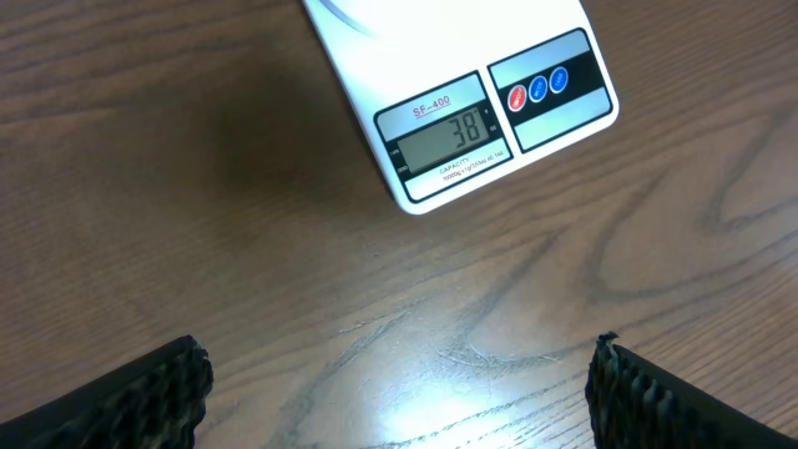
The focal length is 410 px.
Question: right shift needed to reach the display at column 458, row 132? (Y/N)
Answer: Y

Question: To grab the scale at column 475, row 76, do I steer left or right?
Answer: right

Question: Is the display at column 458, row 132 still farther away than 7.3 cm along the line the tool tip is pointing? (Y/N)
Answer: Y

Question: What's the image-vertical offset of the display at column 458, row 132 from the gripper's line in the wrist camera?
Answer: up by 1.7 cm

Question: Give me the depth of the scale at column 475, row 76.
Answer: 23.3 cm

